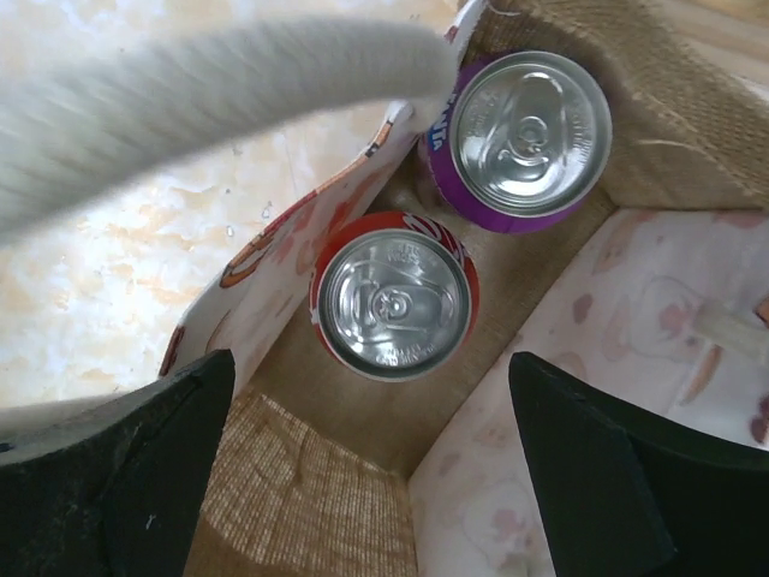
Input: How much more must the gripper move forward for its fingers to be level with the purple can at (x=519, y=143)? [mm] No need to be exact. Leave out the unit.
Output: 60
Input: Determine how far the end effector tips are from the canvas bag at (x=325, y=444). [mm] No need to be exact. Leave out the unit.
Output: 158
Input: What forward distance along the tool axis separates the fingertips from the red can at (x=393, y=285)? [mm] No need to be exact. Leave out the unit.
Output: 26
Input: Gripper aimed at the purple can at (x=519, y=143), within 49 millimetres? Yes or no?
Output: No
Input: How far laterally do the gripper fingers have to travel to be aligned with the red can at (x=393, y=285)? [mm] No need to be exact.
Output: right: 7
